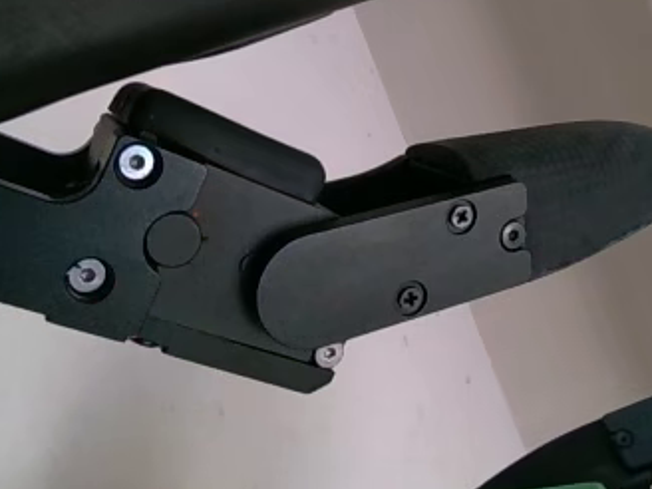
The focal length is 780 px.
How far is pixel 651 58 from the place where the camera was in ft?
1.64

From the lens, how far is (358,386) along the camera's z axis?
433 mm

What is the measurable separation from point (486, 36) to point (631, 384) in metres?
0.28

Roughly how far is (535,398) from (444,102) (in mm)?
242

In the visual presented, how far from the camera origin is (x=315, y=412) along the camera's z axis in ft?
1.27

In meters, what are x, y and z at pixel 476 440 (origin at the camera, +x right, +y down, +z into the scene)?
(0.106, 0.137, 0.565)

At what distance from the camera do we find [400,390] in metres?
0.48

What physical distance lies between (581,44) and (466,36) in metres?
0.08

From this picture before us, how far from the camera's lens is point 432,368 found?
0.53 metres

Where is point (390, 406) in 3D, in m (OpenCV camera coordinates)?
(0.038, 0.092, 0.461)

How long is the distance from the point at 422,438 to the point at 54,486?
281mm

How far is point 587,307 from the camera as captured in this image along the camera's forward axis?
0.58 metres

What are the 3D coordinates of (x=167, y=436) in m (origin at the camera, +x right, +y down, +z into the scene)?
(-0.058, 0.070, 0.297)

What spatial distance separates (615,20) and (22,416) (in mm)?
431

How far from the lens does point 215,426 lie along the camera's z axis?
0.32 metres

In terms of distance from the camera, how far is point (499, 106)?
554 mm

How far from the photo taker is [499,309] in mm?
601
